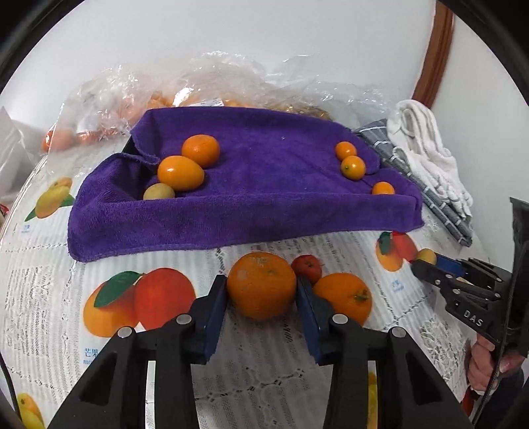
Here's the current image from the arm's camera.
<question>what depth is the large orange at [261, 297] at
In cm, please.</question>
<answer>9.5 cm.</answer>
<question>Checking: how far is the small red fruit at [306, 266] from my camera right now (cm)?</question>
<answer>13.1 cm.</answer>
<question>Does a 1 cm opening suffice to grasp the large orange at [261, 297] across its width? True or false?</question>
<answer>False.</answer>
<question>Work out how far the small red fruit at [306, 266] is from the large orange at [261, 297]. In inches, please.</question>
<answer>1.9 in.</answer>
